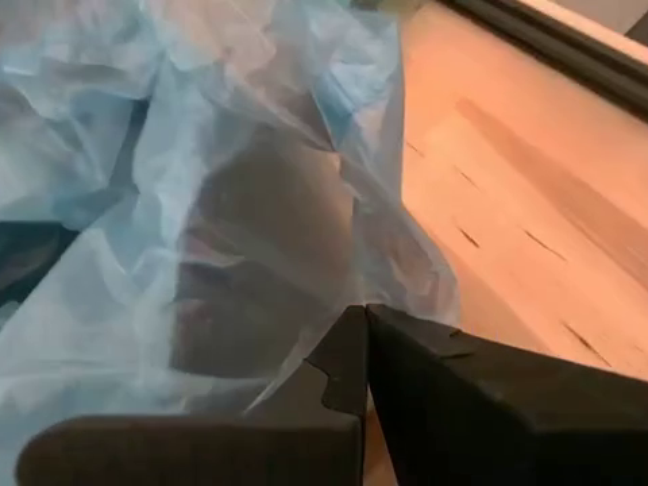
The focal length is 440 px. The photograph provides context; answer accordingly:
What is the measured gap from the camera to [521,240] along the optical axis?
0.285m

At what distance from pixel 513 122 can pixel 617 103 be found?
63mm

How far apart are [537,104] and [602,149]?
0.055m

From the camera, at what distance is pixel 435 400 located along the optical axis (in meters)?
0.061

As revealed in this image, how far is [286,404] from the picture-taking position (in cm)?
5.9

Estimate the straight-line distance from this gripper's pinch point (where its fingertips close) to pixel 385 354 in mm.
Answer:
32

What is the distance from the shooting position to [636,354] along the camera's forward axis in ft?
0.781

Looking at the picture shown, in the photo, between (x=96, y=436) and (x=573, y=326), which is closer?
(x=96, y=436)

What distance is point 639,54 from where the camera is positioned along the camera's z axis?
0.924 feet

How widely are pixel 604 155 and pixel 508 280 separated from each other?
0.331 ft

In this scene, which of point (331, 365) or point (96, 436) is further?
point (331, 365)

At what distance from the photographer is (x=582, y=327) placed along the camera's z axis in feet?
0.832

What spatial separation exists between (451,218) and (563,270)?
7.9 cm

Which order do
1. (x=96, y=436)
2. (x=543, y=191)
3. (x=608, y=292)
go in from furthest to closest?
(x=543, y=191)
(x=608, y=292)
(x=96, y=436)

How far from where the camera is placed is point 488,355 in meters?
0.063

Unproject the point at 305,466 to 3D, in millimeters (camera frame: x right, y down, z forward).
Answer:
(-2, 19, 36)

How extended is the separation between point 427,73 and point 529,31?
0.079 meters

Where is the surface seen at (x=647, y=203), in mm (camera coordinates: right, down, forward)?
(194, -24, 260)

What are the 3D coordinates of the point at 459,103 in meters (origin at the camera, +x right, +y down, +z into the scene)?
(0.105, -0.108, 0.338)

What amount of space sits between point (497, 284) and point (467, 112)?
0.135m

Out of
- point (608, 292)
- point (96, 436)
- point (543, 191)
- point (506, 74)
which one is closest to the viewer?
point (96, 436)

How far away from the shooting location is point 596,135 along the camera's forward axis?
28.6 centimetres

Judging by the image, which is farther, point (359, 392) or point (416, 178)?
point (416, 178)

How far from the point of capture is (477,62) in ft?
1.126

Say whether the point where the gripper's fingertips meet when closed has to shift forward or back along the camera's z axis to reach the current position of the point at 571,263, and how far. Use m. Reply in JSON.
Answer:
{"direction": "forward", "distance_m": 0.158}

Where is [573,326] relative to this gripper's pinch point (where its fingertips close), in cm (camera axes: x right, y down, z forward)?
(13.6, 3.0, 14.7)

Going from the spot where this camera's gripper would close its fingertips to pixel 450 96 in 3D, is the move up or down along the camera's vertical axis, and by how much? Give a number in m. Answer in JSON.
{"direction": "up", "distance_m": 0.134}
